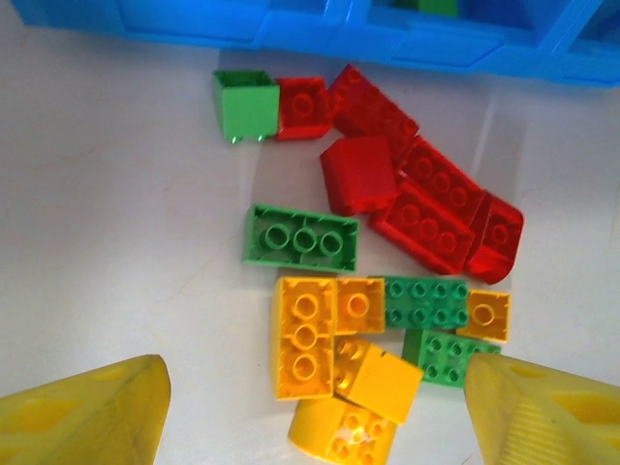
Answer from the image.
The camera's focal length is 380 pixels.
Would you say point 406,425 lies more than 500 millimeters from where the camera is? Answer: No
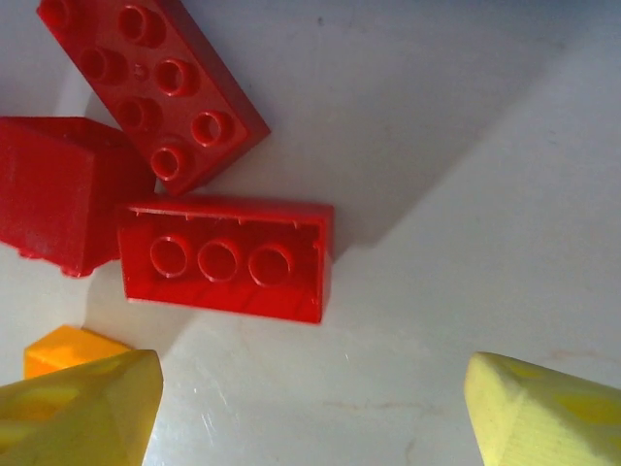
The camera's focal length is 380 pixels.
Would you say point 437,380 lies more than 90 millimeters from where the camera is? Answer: Yes
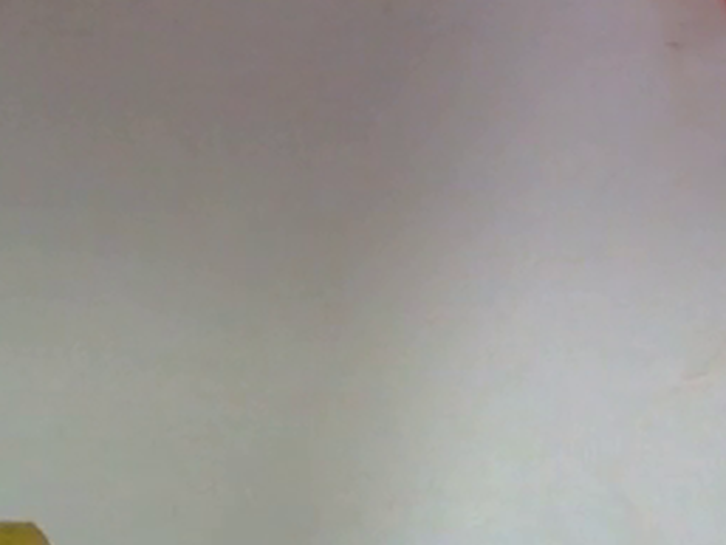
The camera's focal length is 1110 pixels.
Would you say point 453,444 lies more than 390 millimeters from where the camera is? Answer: No
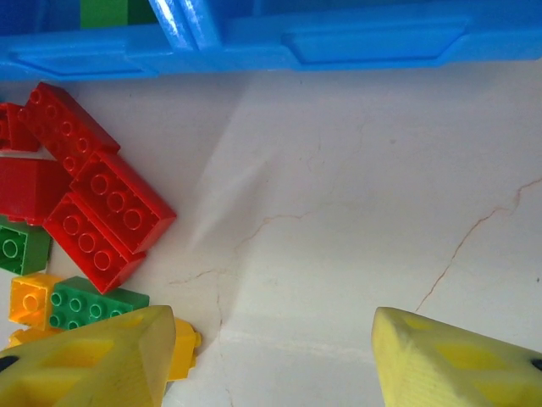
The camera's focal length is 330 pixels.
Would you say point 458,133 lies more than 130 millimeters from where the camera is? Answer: Yes
